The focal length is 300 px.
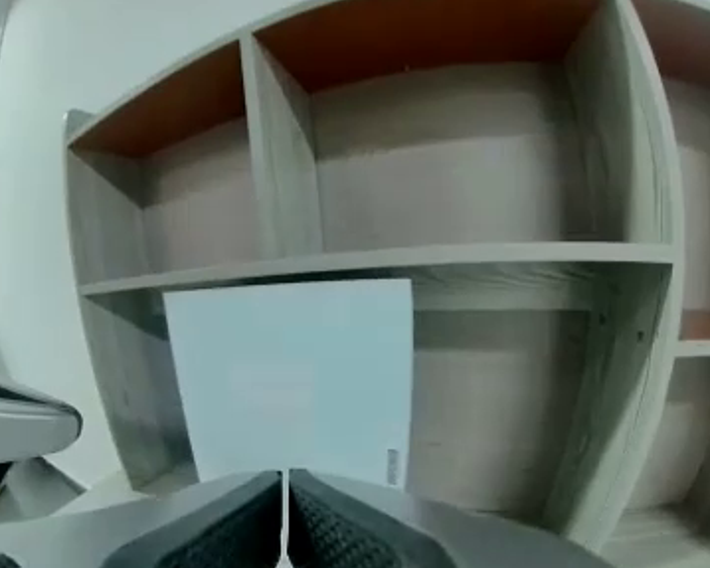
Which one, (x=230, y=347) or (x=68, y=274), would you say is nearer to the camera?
(x=230, y=347)

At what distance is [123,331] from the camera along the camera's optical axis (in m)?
0.36

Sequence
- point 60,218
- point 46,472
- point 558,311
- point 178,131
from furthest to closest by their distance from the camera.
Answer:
point 46,472
point 60,218
point 178,131
point 558,311

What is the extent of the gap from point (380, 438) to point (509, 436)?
203mm

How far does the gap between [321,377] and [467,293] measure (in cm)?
18.0

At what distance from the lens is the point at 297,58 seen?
271 mm

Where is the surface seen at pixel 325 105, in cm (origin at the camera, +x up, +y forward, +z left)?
(21.8, 34.7, 2.8)

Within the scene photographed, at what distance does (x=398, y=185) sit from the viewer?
0.34m

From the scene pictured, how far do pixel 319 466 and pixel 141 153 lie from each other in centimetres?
51.7

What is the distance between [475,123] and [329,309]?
0.26 meters

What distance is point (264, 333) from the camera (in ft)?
0.83

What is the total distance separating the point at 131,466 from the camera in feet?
1.10

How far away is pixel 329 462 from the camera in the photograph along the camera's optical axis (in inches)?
9.88

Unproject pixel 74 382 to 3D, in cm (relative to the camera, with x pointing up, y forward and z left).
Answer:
(-25.4, 55.7, 75.2)

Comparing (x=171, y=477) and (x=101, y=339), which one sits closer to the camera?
(x=101, y=339)

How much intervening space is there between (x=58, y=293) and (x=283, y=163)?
2.432 ft

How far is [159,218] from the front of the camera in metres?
0.41

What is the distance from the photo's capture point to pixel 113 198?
0.36 meters

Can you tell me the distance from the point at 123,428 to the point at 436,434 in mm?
461

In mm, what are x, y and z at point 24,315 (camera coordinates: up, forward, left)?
(-66, 606, 1057)

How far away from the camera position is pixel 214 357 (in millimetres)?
265

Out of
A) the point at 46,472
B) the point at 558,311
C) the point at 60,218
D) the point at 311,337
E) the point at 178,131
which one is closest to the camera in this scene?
the point at 311,337

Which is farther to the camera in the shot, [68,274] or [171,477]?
[68,274]
